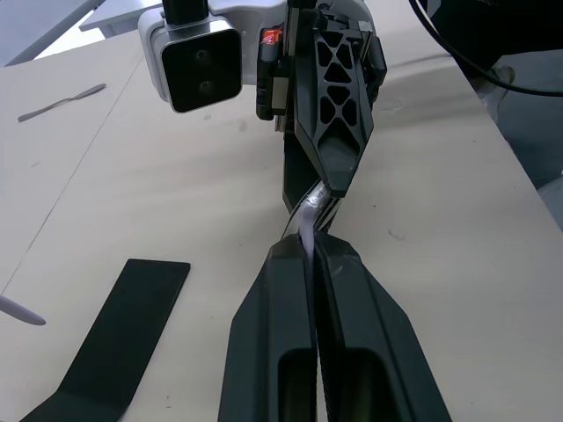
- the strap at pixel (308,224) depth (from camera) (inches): 3.7
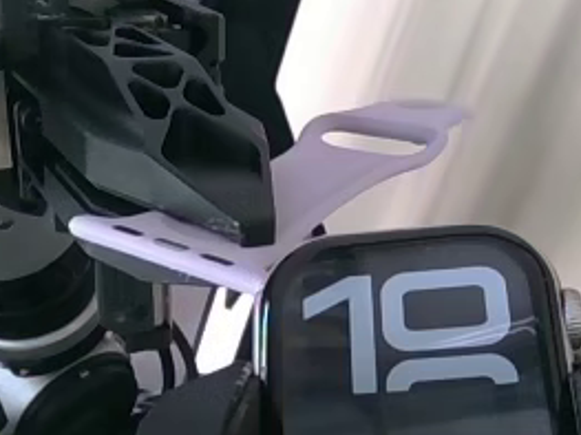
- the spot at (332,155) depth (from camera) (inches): 6.3
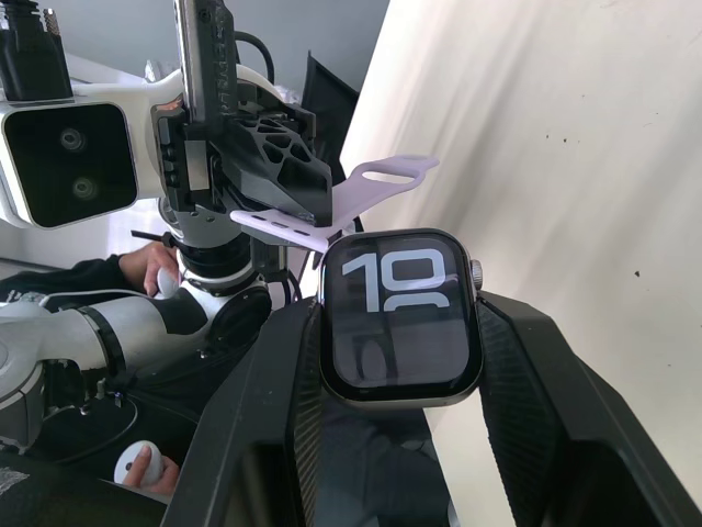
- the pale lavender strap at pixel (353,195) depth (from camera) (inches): 5.9
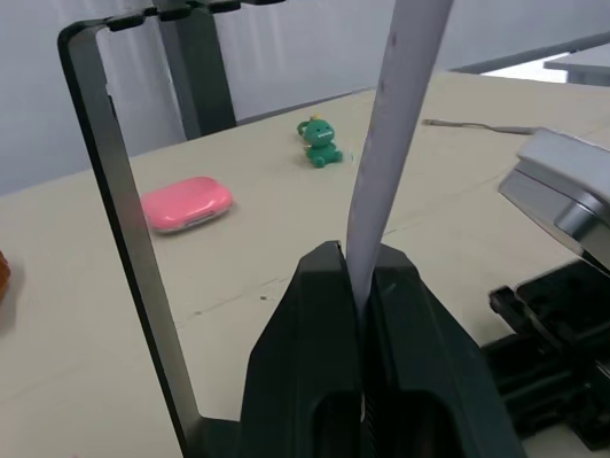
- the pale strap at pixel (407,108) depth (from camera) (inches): 2.4
